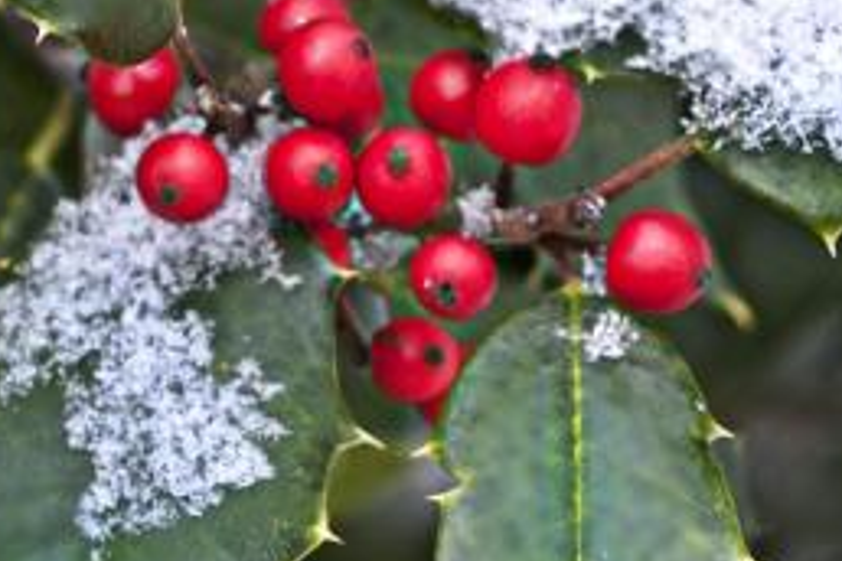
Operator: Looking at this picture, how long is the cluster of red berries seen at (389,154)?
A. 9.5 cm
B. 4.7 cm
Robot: B. 4.7 cm
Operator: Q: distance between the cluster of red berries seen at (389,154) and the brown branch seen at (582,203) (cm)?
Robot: 1.5 cm
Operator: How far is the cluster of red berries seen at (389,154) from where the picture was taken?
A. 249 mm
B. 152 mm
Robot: A. 249 mm
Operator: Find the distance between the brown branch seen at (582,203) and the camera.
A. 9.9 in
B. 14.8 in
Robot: A. 9.9 in
